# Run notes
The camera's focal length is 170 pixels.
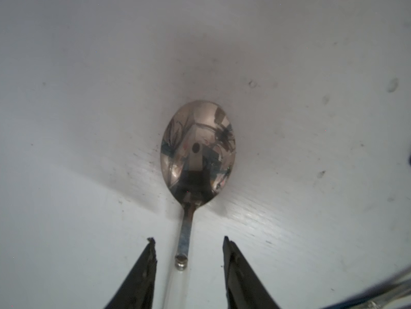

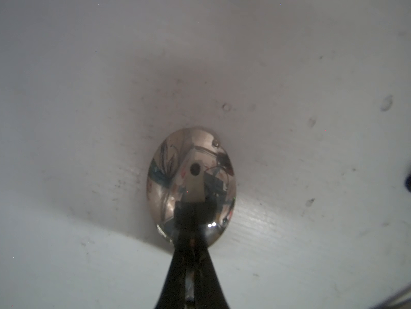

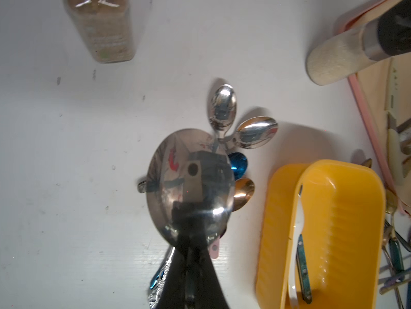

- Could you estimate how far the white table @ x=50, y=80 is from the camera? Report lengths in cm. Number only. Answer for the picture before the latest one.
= 5.8
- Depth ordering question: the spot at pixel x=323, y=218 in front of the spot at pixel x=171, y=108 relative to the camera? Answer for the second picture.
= No.
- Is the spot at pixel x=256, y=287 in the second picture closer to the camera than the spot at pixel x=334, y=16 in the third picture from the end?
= No.
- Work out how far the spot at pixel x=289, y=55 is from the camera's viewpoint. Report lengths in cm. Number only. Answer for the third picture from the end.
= 8.1
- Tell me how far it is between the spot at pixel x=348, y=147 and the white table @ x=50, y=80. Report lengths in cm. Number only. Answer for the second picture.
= 12.1
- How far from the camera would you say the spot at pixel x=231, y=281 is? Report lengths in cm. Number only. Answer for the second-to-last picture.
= 10.4
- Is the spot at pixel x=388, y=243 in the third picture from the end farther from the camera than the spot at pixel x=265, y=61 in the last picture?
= No.
